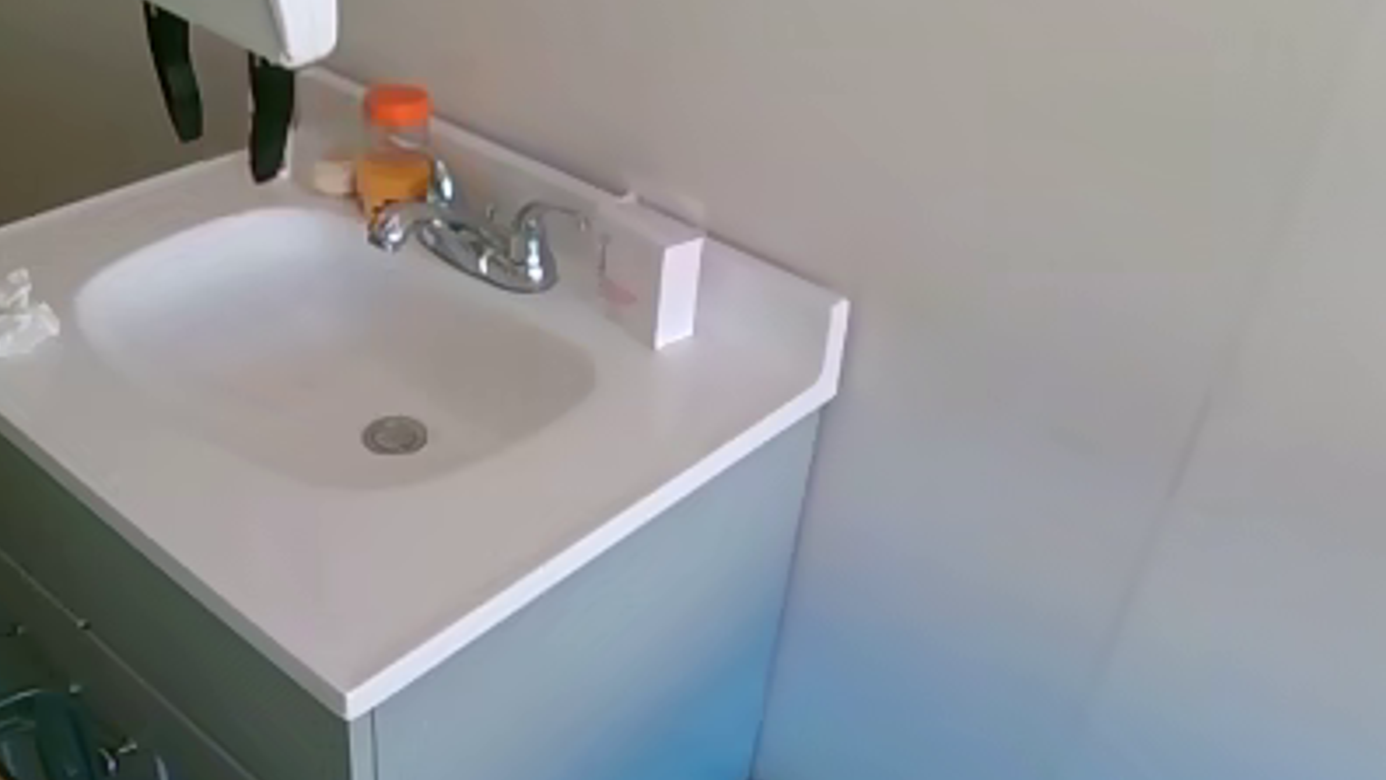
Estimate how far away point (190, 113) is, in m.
0.946
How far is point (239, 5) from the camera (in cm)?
82.5
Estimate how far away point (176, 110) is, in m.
0.937
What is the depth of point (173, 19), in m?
0.903
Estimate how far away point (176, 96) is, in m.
0.932
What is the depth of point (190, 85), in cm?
93.6
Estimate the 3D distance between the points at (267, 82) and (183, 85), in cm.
10.6
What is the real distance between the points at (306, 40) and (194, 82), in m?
0.159
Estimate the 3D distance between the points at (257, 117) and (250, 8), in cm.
7.5
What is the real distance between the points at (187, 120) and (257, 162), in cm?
8.9
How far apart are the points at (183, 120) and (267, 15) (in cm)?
16.3
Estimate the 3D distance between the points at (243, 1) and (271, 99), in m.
0.067
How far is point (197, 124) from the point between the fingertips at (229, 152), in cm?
4.2
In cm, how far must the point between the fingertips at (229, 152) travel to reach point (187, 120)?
4.2
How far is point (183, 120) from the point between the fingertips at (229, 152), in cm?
4.3
